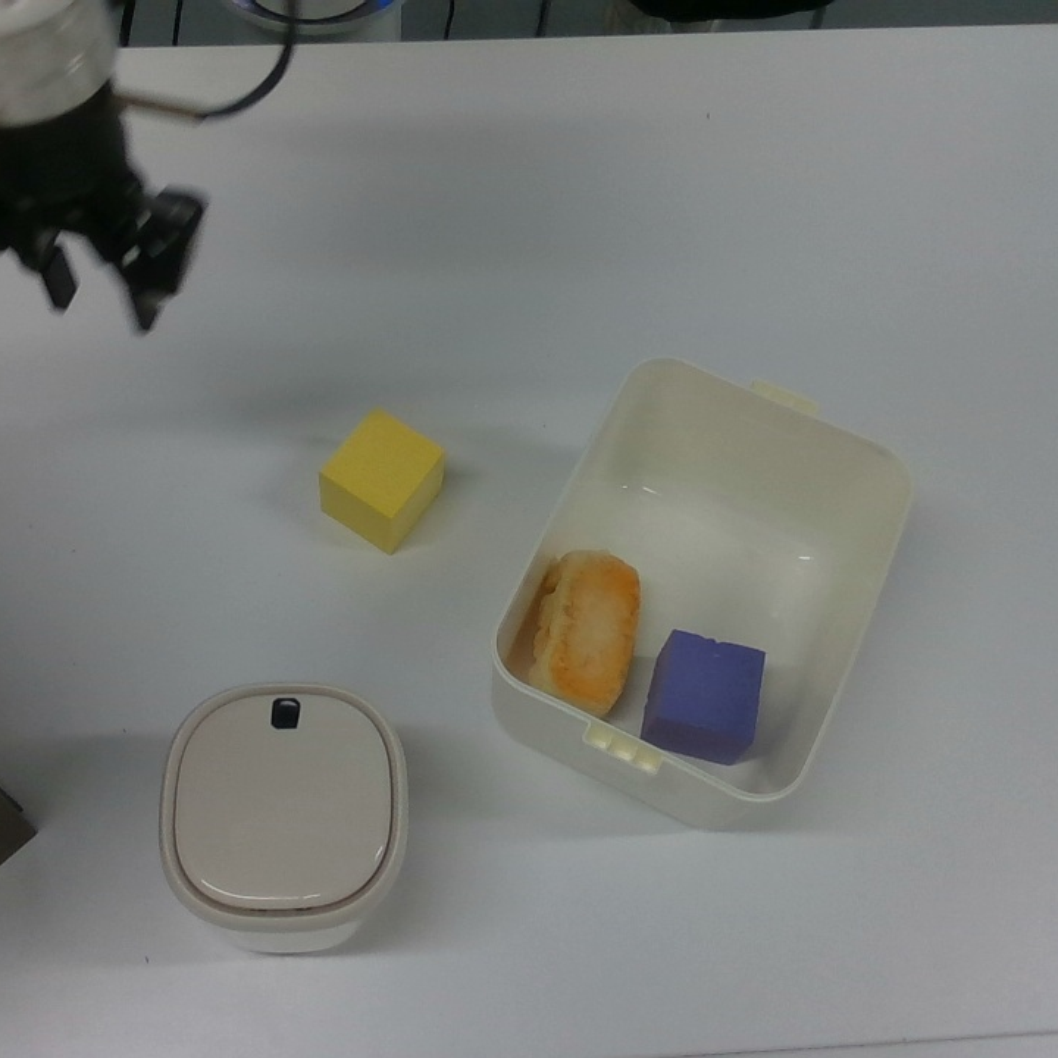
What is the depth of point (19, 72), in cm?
51.9
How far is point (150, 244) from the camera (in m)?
0.675
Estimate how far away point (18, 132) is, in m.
0.554
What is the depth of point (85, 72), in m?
0.538
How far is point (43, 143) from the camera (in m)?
0.562
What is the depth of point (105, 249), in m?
0.645
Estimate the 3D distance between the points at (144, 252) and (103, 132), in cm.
10.2
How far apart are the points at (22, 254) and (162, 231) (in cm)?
9.9
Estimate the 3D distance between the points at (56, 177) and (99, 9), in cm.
8.1
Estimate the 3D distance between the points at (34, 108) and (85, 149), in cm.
4.1
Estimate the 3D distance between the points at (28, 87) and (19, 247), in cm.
16.1
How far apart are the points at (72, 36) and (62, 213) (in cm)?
13.3
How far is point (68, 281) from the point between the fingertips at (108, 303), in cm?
2.4
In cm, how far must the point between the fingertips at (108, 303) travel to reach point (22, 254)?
5.7
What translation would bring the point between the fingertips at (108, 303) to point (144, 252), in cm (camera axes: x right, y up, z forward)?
3.0, 1.9, -4.6
